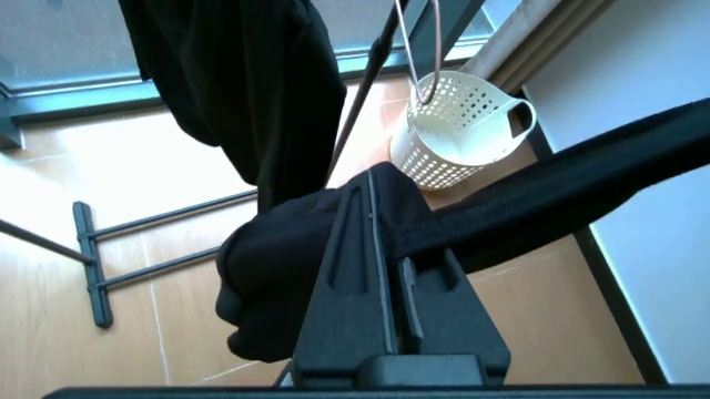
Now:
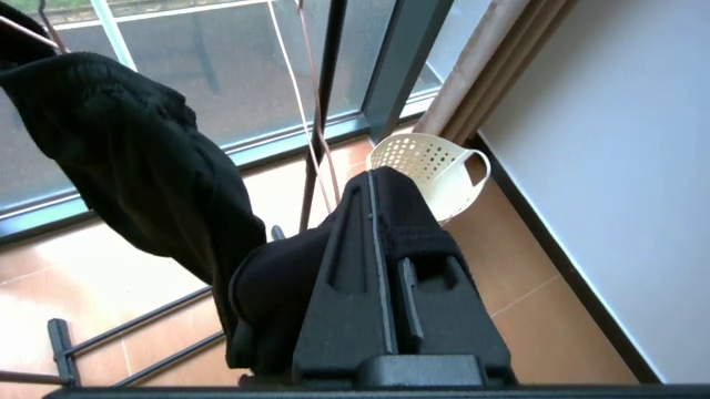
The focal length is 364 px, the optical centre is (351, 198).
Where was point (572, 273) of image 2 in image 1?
[591, 244]
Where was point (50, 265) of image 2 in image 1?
[78, 150]
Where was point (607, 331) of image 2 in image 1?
[612, 306]
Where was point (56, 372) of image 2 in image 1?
[78, 250]
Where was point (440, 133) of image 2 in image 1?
[488, 79]
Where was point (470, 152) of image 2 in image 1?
[517, 101]
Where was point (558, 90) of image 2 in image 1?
[625, 48]
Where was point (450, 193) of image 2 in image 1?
[486, 143]
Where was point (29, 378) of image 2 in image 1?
[58, 247]
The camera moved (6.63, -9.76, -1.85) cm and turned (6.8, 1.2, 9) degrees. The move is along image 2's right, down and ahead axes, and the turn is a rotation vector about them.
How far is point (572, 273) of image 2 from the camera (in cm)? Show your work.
In image 1: (591, 244)
Lens distortion: small
With the camera's turn undone = (591, 244) rotated by (-6.8, -1.2, -9) degrees = (592, 250)
Parallax in y = 250 - 273 = -23 px
Pixels from centre = 250 - 198 = 52 px
Depth = (focal length * move down - pixels from centre * move ahead) / parallax = (364 * (-9.76) - 52 * (-1.85)) / (-23) = (-3552.64 - (-96.2)) / (-23) = -3456.44 / (-23) = 150.3 cm
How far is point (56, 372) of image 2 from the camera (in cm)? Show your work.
In image 1: (78, 250)
Lens distortion: small
With the camera's turn undone = (78, 250) rotated by (-6.8, -1.2, -9) degrees = (72, 341)
Parallax in y = 341 - 372 = -31 px
Pixels from centre = 341 - 198 = 143 px
Depth = (focal length * move down - pixels from centre * move ahead) / parallax = (364 * (-9.76) - 143 * (-1.85)) / (-31) = (-3552.64 - (-264.55)) / (-31) = -3288.09 / (-31) = 106.1 cm
